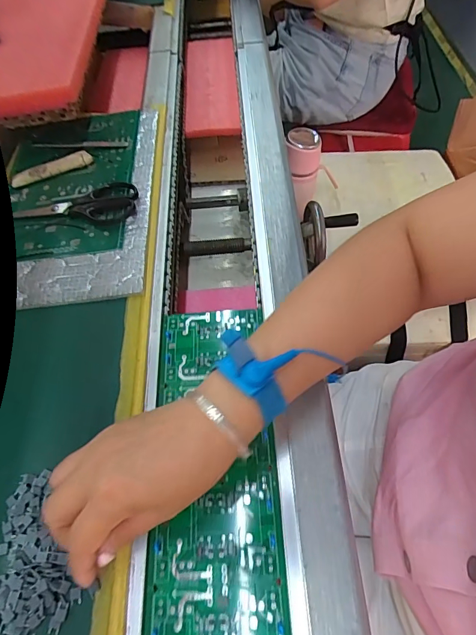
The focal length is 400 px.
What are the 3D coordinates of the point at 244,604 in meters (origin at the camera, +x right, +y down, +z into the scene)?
(0.004, 0.190, 0.263)

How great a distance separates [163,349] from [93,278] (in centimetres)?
10.4

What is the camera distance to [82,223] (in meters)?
0.429

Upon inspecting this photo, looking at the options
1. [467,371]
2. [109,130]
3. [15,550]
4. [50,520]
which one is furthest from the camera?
[109,130]

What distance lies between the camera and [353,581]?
0.844ft

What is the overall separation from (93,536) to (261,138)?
457mm

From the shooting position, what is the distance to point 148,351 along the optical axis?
0.359 meters

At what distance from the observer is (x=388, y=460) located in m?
0.363

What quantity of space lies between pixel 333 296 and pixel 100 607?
257 millimetres

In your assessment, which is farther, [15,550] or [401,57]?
[401,57]

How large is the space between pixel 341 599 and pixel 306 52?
0.995 m

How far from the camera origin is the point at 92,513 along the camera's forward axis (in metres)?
0.216

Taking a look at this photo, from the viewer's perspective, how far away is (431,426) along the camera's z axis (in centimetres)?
35.9

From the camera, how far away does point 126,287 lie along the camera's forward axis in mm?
381

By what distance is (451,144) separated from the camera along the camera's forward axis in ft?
3.548

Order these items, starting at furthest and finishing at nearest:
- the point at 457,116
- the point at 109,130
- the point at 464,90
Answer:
the point at 464,90 → the point at 457,116 → the point at 109,130

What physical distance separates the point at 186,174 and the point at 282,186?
7.70 inches

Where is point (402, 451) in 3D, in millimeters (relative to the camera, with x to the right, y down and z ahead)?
(149, 121, 358)

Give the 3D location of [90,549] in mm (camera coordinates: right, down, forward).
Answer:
(-83, 131, 224)

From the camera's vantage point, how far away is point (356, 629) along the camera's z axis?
244 millimetres

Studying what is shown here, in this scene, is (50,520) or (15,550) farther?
(15,550)

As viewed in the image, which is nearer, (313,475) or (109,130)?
(313,475)

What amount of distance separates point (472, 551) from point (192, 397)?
0.666 ft
